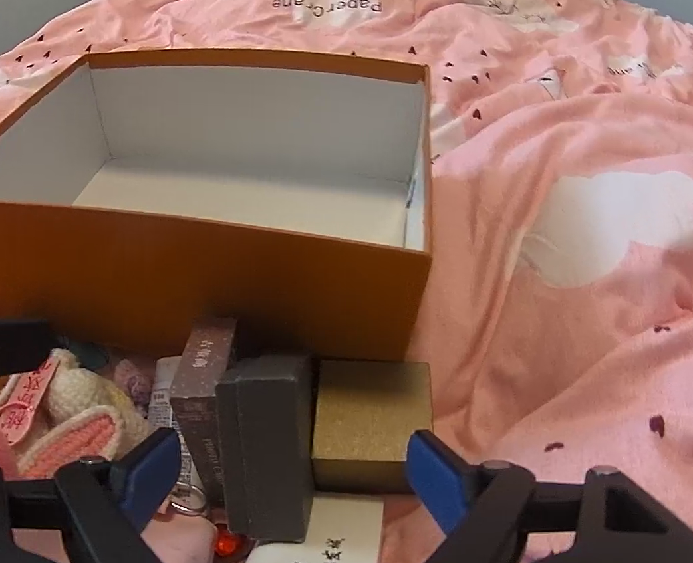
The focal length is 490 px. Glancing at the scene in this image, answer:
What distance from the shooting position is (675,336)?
21.9 centimetres

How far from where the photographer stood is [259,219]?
15.83 inches

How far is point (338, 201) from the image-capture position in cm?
41.7

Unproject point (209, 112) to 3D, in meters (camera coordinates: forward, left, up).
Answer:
(0.412, 0.118, 0.151)

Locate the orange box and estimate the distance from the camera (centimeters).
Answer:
(198,278), 24.3 centimeters

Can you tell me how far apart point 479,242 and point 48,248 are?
0.29 metres

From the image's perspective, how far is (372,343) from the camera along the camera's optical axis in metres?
0.26

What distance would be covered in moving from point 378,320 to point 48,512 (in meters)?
0.19

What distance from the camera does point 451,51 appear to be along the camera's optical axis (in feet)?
2.00

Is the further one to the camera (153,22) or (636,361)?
(153,22)

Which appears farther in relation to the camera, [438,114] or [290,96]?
[438,114]

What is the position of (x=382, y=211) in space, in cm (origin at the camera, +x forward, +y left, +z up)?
(41.0, -3.0, 5.8)

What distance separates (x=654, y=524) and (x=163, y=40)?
80.2cm

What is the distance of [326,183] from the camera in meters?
0.43

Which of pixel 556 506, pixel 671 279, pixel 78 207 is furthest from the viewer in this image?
pixel 671 279

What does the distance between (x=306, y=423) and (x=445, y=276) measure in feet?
0.58

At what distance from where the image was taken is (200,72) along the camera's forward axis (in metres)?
0.38

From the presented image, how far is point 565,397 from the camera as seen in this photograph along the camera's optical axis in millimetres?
238
